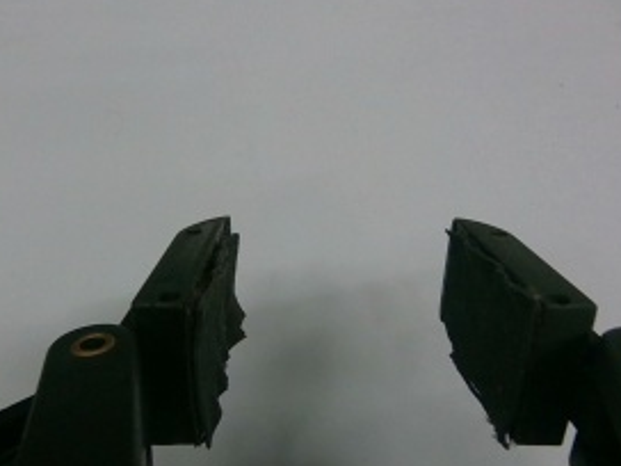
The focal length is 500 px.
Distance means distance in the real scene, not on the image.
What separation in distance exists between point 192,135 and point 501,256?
13.4 centimetres

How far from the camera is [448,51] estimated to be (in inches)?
9.09

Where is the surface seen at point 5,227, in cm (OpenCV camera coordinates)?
(-9.9, -0.2, 15.7)

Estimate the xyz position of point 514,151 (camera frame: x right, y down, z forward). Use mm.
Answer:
(79, -31, 195)

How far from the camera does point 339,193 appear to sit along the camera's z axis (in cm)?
17.6

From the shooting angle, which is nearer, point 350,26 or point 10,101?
point 10,101

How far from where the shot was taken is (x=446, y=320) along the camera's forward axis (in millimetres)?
105

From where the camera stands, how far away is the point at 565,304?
0.242 feet

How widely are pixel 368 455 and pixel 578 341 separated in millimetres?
70

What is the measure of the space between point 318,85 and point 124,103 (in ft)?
0.261

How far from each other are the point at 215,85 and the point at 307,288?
10.3cm

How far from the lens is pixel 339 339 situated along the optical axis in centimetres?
14.3

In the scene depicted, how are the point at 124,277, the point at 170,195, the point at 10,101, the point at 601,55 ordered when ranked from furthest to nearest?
1. the point at 601,55
2. the point at 10,101
3. the point at 170,195
4. the point at 124,277

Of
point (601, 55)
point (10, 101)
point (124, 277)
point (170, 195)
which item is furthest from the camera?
point (601, 55)

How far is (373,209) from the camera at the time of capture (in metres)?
0.173

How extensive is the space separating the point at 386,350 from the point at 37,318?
0.101 meters

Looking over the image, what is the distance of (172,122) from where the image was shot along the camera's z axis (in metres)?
0.191

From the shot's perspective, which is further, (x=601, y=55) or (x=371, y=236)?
(x=601, y=55)

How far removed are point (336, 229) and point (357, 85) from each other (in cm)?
7.7

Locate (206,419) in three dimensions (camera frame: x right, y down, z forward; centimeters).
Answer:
(-1.7, 3.0, 7.8)

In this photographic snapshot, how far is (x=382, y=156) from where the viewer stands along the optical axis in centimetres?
18.8

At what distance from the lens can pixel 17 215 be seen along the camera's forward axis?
6.28 inches

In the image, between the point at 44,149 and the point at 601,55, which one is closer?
the point at 44,149
